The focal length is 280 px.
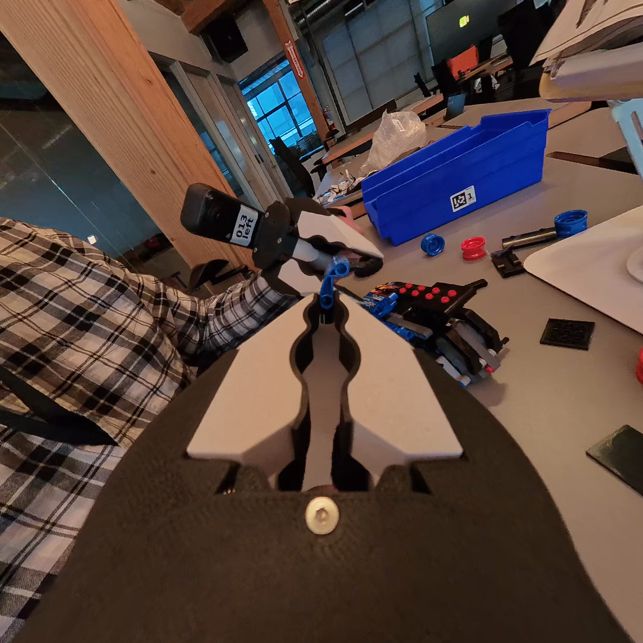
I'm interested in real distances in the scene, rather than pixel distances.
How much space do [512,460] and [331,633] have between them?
49mm

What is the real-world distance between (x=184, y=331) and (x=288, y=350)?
411 millimetres

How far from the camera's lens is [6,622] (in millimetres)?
189

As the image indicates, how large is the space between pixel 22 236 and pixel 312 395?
37.9 centimetres

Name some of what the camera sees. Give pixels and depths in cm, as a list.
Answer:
- blue wheel (433, 244): 44.7 cm
- red wheel (473, 247): 38.0 cm
- blue bin (461, 176): 46.3 cm
- model (433, 324): 23.9 cm

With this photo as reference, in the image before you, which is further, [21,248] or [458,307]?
[21,248]

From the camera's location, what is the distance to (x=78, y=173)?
2.869 m

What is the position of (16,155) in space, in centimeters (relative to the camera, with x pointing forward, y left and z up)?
(247.2, 263.8, 142.5)

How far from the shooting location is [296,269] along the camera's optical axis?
0.909ft

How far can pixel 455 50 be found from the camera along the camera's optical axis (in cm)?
493.3

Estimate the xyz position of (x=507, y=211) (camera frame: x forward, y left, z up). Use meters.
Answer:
(0.449, -0.301, 0.177)

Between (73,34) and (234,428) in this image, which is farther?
(73,34)

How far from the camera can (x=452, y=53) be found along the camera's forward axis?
4962 millimetres

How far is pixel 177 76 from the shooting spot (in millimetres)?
3573

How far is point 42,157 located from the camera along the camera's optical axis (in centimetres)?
263.8

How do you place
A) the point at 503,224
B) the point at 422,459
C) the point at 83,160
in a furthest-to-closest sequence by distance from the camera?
the point at 83,160 > the point at 503,224 > the point at 422,459

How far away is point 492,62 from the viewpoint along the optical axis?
3.518 m

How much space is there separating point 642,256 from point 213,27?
667.4 centimetres
